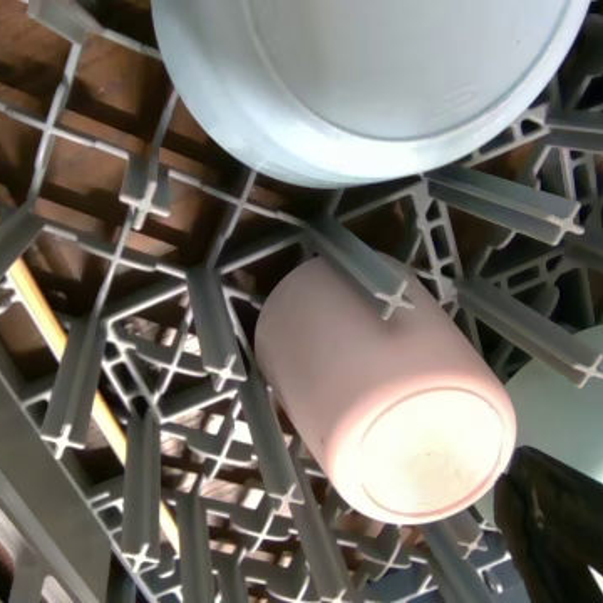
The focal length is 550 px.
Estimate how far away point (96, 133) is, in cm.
21.8
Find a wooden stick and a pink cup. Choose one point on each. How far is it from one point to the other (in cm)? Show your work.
Wooden stick: pixel (49, 325), depth ≈ 22.6 cm
Pink cup: pixel (391, 394), depth ≈ 14.9 cm
Offset in the image plane ≈ 12.0 cm
Depth offset = 22.6 − 14.9 = 7.7 cm
Total distance = √(offset in the image plane² + depth offset²) = √(12.0² + 7.7²) = 14.3 cm
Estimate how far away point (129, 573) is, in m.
0.288
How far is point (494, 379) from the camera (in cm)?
15.6
